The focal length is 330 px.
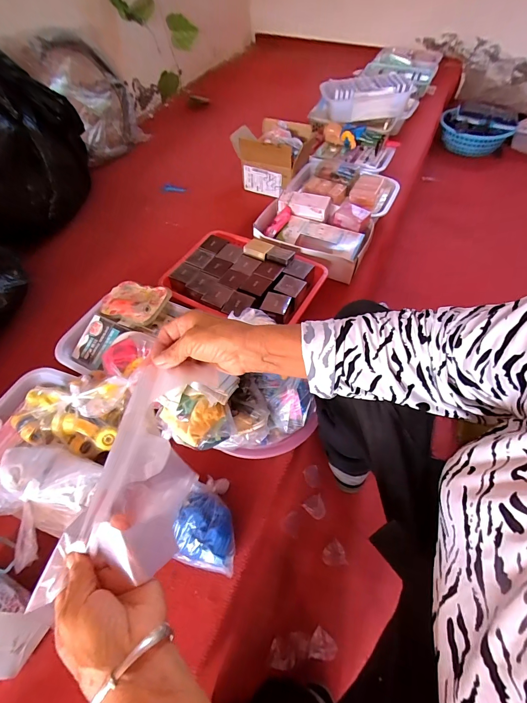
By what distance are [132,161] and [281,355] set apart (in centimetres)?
133.8

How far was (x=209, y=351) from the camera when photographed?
12.97 inches

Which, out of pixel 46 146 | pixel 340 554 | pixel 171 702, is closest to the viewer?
pixel 171 702

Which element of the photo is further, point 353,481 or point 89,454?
point 353,481

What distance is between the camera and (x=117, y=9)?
3.808 feet

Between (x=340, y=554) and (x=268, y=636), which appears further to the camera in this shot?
(x=340, y=554)

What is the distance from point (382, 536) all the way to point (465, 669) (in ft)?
0.36

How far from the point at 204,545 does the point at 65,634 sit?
0.24 m

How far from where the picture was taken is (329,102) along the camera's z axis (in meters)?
1.13

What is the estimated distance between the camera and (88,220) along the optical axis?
3.384 ft

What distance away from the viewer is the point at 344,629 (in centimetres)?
57.7

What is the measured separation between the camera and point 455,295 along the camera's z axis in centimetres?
140.8

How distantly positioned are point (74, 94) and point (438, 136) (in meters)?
1.68

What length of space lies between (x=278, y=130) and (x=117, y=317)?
747mm

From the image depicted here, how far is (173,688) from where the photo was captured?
22.3 cm

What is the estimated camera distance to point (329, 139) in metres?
1.06

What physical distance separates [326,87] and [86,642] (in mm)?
1423

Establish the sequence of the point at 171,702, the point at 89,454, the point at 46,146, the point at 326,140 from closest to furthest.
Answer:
1. the point at 171,702
2. the point at 89,454
3. the point at 46,146
4. the point at 326,140

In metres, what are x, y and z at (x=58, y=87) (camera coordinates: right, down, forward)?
(-0.732, -0.940, 1.162)

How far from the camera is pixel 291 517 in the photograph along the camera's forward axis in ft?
2.25

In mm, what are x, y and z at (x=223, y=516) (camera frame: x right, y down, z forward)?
(-60, 245, 486)

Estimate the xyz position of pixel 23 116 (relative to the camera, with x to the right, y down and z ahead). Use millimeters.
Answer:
(-606, -594, 824)
